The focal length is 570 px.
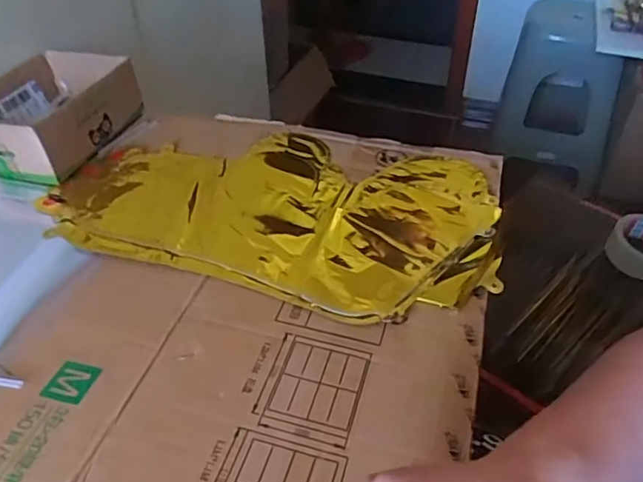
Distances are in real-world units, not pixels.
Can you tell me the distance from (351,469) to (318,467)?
0.023 m

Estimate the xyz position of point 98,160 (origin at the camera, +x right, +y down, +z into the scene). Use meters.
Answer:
(-0.262, -0.095, 0.685)

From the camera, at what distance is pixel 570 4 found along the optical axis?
2465mm

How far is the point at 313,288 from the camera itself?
0.501 meters

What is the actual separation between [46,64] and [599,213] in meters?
0.925

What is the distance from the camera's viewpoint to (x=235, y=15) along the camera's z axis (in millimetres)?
1441

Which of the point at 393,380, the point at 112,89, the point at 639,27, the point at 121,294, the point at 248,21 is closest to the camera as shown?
the point at 393,380

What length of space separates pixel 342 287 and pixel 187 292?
0.440 feet

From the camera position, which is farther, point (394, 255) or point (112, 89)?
point (112, 89)

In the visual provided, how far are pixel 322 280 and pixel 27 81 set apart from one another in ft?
1.626

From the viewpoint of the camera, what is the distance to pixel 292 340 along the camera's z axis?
1.529ft

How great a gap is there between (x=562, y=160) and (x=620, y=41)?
465mm

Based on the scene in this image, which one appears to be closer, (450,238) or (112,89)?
(450,238)

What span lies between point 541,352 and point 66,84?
2.388 ft

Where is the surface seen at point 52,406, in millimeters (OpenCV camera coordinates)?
(-194, 119, 421)

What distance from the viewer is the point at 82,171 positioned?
659 mm

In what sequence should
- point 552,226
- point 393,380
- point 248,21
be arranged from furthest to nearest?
point 248,21 → point 552,226 → point 393,380

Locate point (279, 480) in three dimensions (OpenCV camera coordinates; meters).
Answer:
(-0.027, 0.159, 0.378)

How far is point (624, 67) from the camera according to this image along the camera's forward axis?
199.6cm

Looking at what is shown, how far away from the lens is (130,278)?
1.688 feet

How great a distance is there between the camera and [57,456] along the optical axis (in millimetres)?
392

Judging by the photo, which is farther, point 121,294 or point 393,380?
point 121,294

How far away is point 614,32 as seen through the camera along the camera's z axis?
181.4cm
